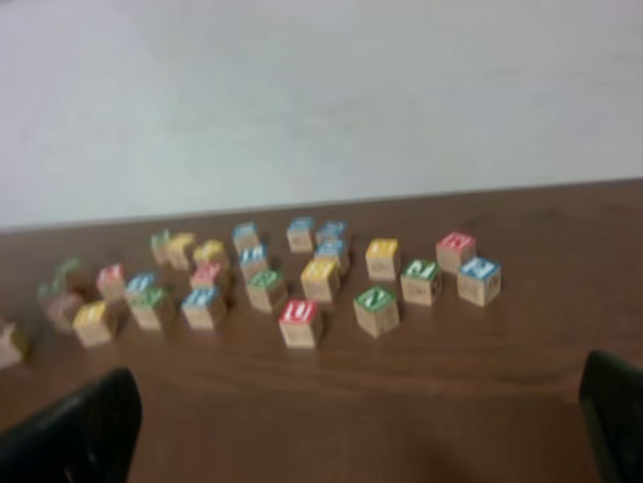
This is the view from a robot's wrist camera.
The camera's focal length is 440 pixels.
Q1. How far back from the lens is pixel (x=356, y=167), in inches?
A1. 24.5 inches

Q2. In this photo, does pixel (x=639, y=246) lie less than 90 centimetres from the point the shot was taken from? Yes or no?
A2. yes

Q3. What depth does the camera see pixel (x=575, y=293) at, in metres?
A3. 0.381 metres

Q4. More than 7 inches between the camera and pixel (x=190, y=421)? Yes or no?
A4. yes

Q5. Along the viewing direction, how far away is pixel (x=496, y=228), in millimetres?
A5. 500 millimetres

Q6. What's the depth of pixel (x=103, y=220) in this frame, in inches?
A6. 31.2 inches

